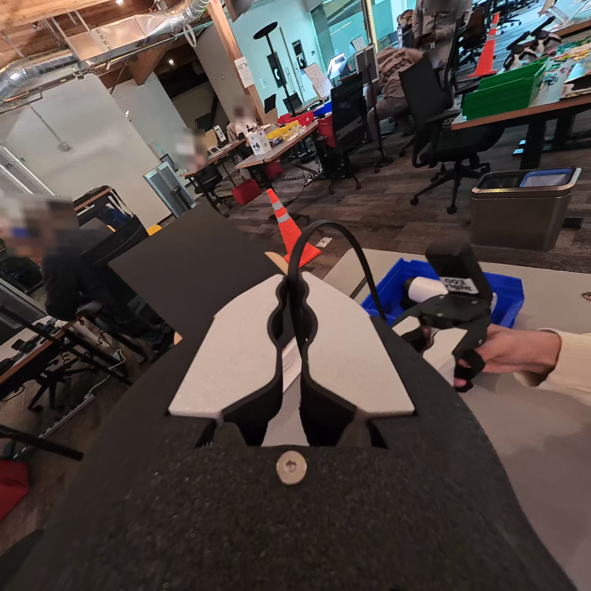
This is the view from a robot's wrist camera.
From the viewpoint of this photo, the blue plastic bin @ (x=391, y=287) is 29 in away.
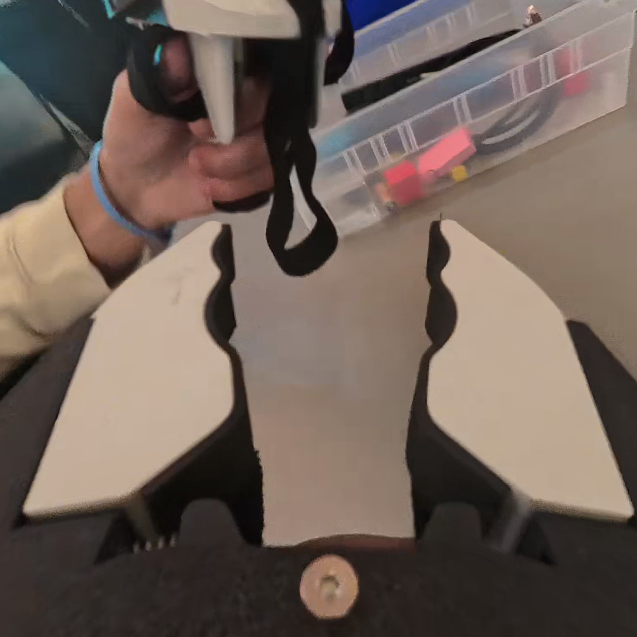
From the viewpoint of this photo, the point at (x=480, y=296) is 4 in away.
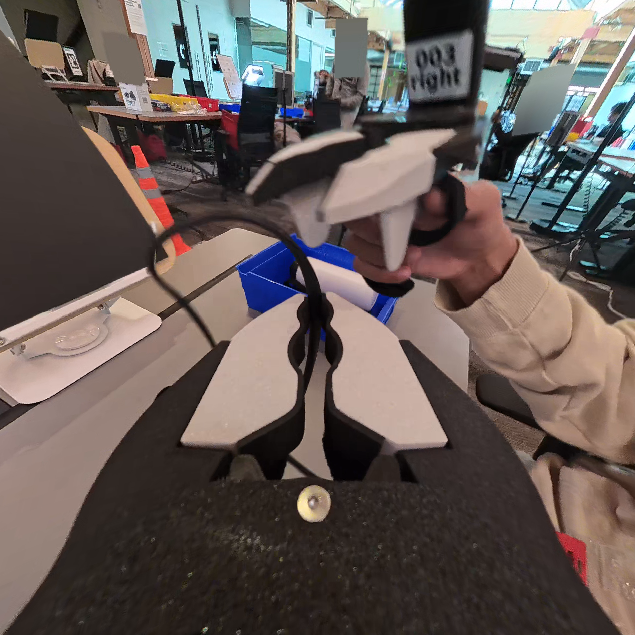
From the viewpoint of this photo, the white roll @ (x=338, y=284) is 23 in away.
